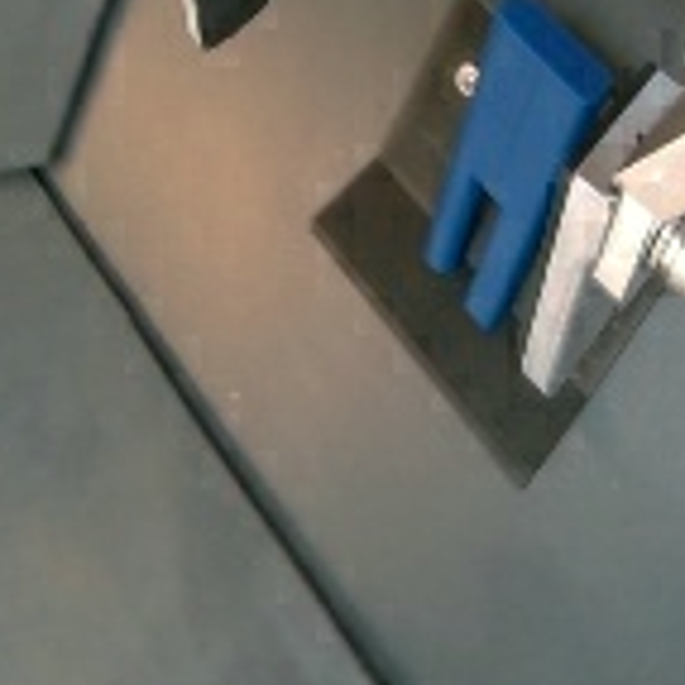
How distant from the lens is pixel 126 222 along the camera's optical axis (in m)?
0.42

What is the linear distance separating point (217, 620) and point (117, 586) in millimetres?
52

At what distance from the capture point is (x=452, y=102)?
1.017 ft

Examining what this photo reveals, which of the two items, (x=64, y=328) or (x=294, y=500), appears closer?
(x=294, y=500)

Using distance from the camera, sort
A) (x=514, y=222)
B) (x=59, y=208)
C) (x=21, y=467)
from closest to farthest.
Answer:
(x=514, y=222) < (x=21, y=467) < (x=59, y=208)

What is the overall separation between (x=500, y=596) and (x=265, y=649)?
114mm

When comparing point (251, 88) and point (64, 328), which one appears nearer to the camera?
point (251, 88)

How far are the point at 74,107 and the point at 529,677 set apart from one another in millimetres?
335

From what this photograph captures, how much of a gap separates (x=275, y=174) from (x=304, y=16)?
0.192ft

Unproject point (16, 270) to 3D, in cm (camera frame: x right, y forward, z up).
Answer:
(-18.8, 42.8, 3.1)

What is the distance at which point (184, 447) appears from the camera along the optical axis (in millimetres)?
395

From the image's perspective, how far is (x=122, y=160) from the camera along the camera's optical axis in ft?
1.37

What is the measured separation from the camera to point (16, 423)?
398mm

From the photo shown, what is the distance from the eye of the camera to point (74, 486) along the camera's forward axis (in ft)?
1.27

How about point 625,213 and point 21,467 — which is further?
point 21,467

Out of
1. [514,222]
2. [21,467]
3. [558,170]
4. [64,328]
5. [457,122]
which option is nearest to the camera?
[558,170]

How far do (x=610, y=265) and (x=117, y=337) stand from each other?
35.2 cm

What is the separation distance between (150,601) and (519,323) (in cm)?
20.5

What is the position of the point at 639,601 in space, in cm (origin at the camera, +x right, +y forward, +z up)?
(12.0, 30.4, -7.8)

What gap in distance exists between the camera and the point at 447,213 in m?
0.29

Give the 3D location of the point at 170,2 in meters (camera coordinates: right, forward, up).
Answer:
(-0.091, 0.386, 0.134)

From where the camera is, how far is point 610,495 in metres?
0.30

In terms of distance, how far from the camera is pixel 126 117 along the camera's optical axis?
16.17 inches
